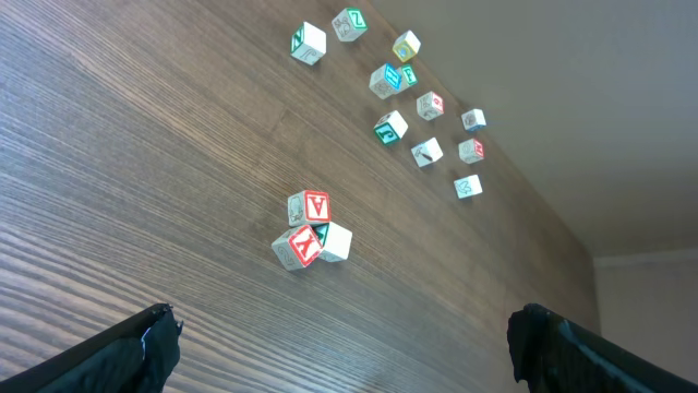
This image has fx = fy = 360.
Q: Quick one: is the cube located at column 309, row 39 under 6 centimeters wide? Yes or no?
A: Yes.
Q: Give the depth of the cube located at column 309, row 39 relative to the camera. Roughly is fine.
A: 39 centimeters.
